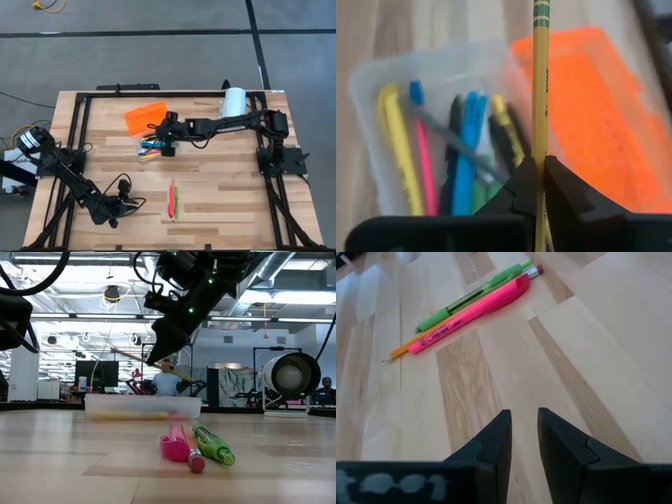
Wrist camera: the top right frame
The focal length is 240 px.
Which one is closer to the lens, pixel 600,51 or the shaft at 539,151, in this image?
The shaft at 539,151.
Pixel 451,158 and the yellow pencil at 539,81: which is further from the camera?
Pixel 451,158.
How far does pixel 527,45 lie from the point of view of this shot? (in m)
0.235 metres.
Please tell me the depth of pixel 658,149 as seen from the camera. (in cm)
24.7 centimetres.
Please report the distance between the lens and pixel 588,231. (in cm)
5.0 centimetres.
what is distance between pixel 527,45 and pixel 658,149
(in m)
0.179 metres.
